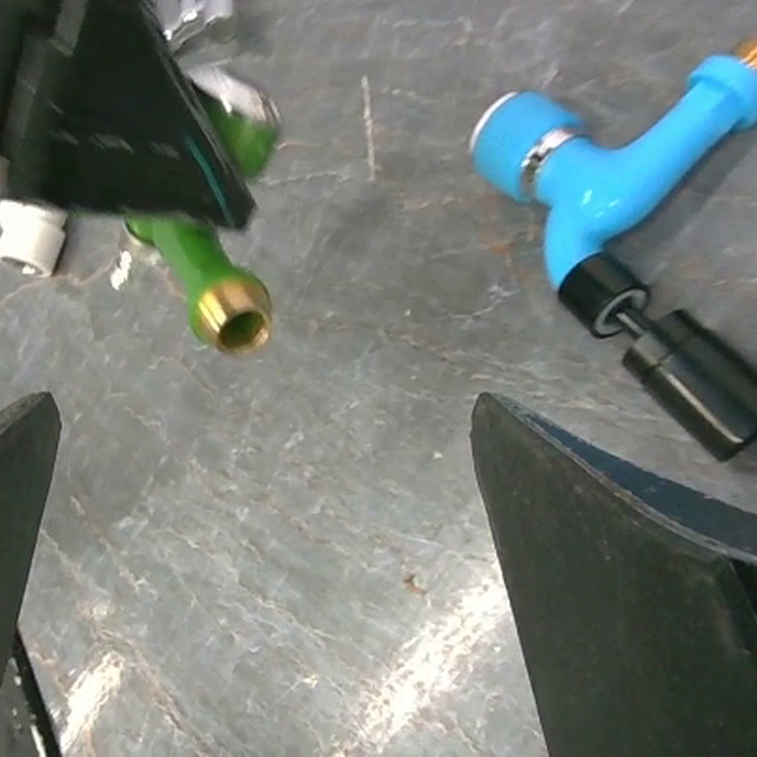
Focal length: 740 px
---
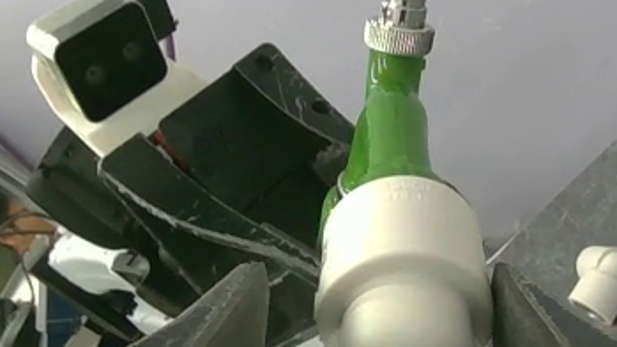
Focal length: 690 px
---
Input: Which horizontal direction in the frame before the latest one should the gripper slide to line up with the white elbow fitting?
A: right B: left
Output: B
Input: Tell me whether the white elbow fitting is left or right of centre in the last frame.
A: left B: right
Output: B
